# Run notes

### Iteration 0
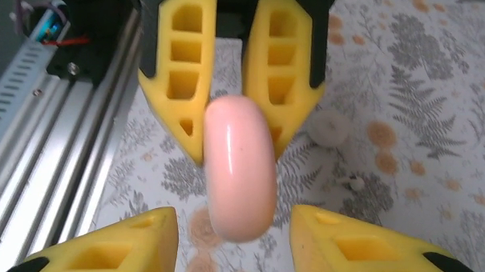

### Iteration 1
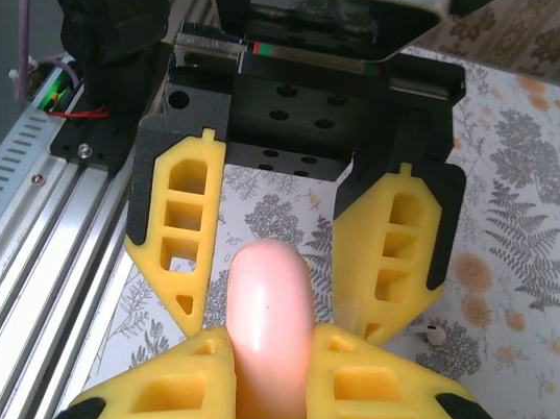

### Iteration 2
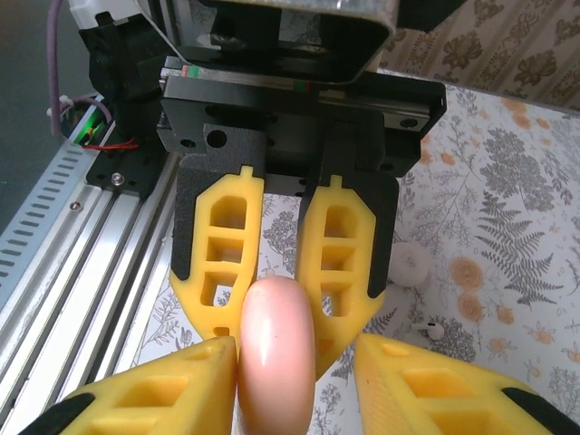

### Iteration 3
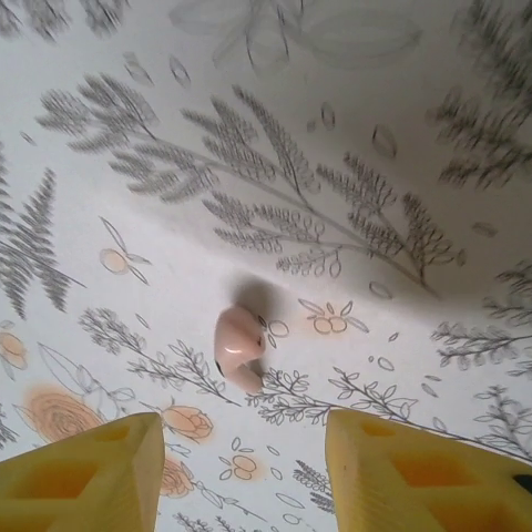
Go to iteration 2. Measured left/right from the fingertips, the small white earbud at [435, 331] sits 0.14 metres to the right.
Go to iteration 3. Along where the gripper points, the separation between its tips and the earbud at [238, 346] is 0.02 metres.
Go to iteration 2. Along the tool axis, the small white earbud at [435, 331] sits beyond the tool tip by 0.20 metres.
